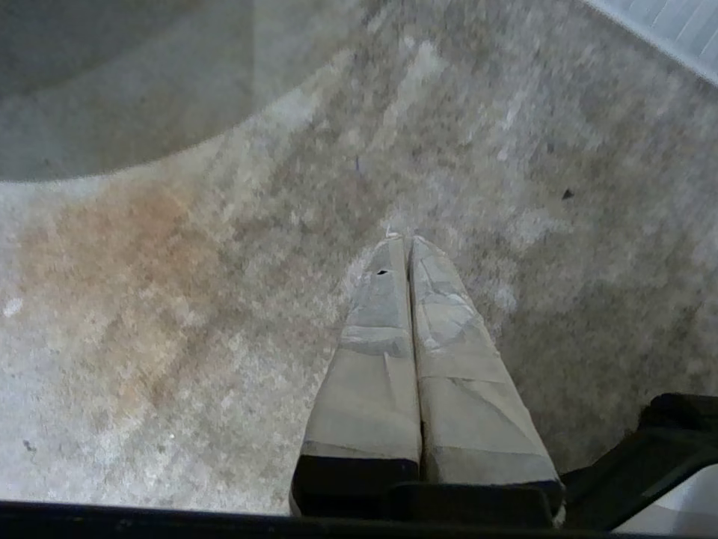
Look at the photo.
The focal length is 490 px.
closer one (the spot at pixel (705, 408), the spot at pixel (669, 164)): the spot at pixel (705, 408)
camera-to-spot at pixel (473, 281) distance: 570 mm
measured depth of the spot at pixel (137, 486): 577 mm
estimated depth of the spot at pixel (433, 126): 577 mm
the spot at pixel (177, 276) range from camera: 581 mm
Euclidean distance the spot at pixel (689, 338) to the spot at pixel (473, 281): 262 mm
